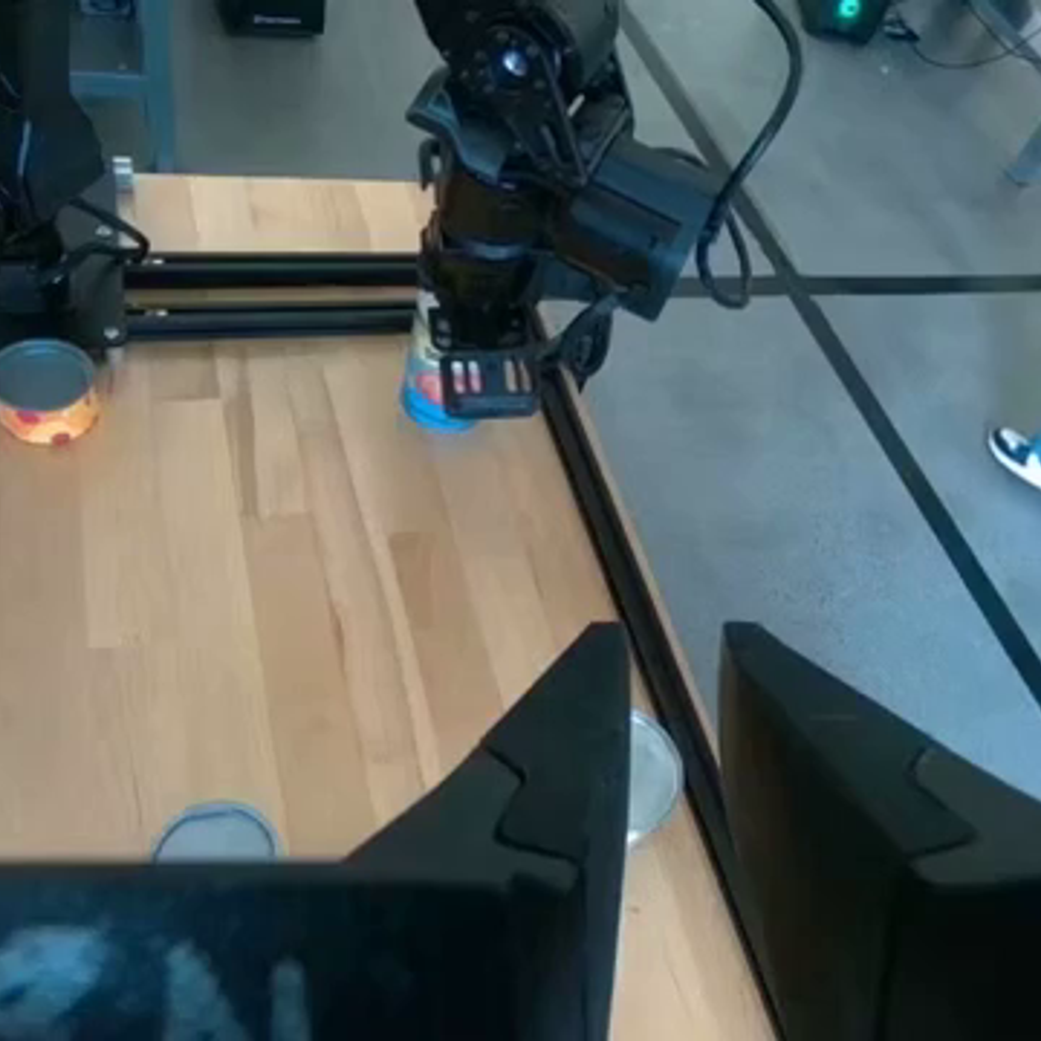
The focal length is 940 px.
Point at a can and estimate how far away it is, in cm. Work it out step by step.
Position in the image: (41, 374)
Endpoints: (43, 339), (43, 443)
Size in pixels = 443 - 339 = 104 px
Physical size ≈ 7.2 cm
Distance = focal length × physical size / size in pixels = 940 × 7.2 / 104 = 65.1 cm
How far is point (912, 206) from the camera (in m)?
2.841
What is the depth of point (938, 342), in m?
2.471
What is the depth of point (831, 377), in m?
2.260
